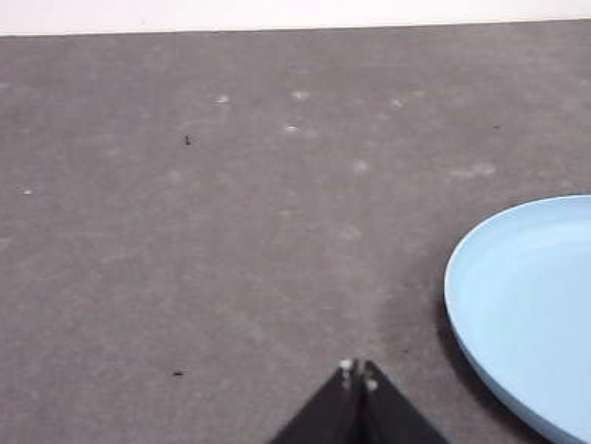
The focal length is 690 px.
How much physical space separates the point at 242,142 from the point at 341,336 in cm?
22.1

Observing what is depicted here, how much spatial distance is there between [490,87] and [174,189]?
30.3 centimetres

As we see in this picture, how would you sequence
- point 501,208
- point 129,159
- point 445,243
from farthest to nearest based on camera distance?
point 129,159
point 501,208
point 445,243

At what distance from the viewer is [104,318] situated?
32.9 centimetres

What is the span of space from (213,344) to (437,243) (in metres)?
0.142

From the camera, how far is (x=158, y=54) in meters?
0.667

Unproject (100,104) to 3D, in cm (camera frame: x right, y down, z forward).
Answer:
(-15.0, -9.1, 55.8)

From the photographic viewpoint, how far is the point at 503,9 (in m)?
0.760

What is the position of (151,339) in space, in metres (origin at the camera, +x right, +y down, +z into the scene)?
(-0.064, 0.053, 0.315)

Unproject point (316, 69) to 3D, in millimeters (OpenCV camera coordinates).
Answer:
(20, -138, 634)

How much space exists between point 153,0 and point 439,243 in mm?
461

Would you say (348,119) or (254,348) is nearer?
(254,348)

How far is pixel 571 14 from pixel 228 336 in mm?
639

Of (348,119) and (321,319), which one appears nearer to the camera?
(321,319)

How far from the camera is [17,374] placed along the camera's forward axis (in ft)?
0.979

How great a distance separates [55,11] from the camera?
2.325 ft

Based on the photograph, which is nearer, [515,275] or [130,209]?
[515,275]

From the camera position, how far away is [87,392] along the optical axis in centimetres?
28.8

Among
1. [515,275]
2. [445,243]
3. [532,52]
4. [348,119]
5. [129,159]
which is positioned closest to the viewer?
[515,275]

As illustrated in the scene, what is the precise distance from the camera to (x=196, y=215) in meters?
0.410

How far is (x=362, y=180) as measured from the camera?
448 mm

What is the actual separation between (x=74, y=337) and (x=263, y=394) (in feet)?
0.305

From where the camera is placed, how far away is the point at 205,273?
35.9cm
